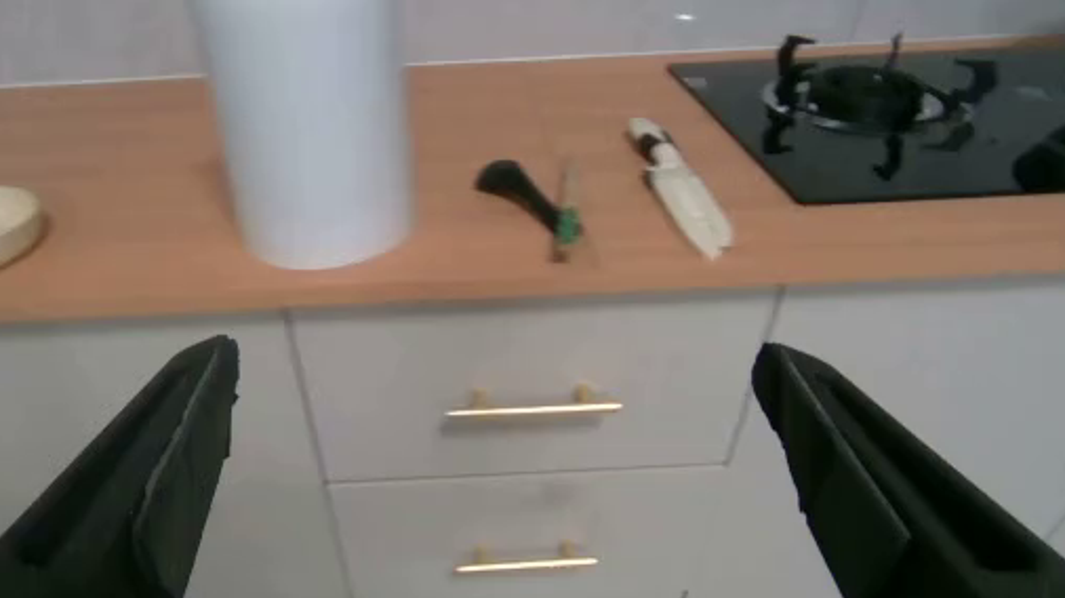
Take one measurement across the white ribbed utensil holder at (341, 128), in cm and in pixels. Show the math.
Actual size ≈ 11.6 cm
Edges: (224, 136), (406, 125)
Apparent size = √((406 - 224)² + (136 - 125)²) = 182 px
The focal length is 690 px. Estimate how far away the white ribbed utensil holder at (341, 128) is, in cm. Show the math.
Distance from the camera = focal length · actual size / apparent size = 690 · 11.6 / 182 = 44.0 cm
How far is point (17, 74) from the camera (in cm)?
86.0
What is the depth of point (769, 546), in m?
0.67
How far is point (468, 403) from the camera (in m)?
0.53
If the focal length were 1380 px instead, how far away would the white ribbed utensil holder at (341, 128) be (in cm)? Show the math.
Distance from the camera = focal length · actual size / apparent size = 1380 · 11.6 / 182 = 88.0 cm
